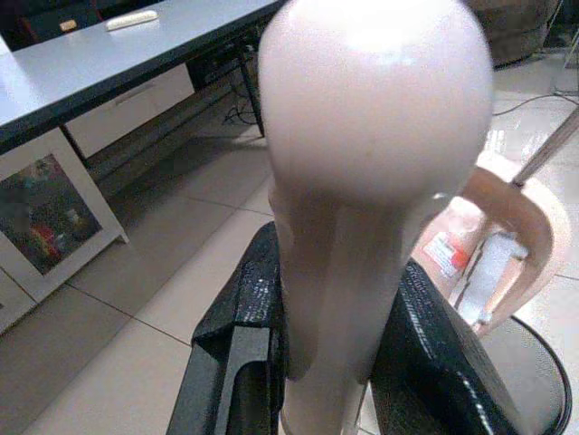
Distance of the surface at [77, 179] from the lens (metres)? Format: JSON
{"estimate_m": 1.123}
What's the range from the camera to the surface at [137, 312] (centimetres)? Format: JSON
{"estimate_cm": 101.6}
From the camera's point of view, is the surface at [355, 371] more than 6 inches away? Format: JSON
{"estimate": false}
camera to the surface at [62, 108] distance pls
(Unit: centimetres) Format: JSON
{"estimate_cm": 45.7}
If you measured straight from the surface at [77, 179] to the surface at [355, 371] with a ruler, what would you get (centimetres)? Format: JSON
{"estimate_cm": 125.6}
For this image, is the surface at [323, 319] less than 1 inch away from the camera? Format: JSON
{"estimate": false}
